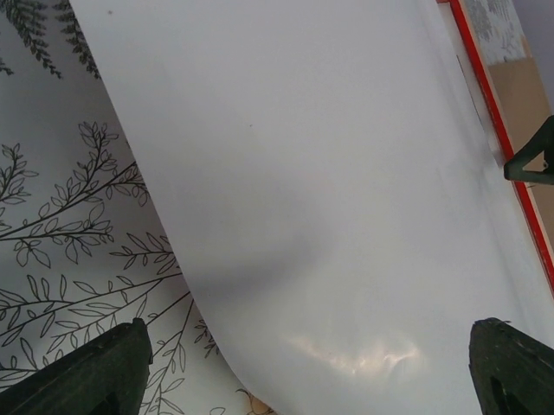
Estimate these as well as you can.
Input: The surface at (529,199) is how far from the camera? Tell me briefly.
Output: Maybe 370 mm.
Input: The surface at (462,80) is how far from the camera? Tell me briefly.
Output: Maybe 332 mm.
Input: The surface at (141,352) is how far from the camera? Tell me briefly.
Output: Maybe 94 mm.
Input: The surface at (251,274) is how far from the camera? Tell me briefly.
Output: Maybe 149 mm.
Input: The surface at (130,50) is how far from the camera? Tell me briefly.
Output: Maybe 138 mm.
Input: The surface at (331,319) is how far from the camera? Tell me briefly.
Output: Maybe 170 mm.
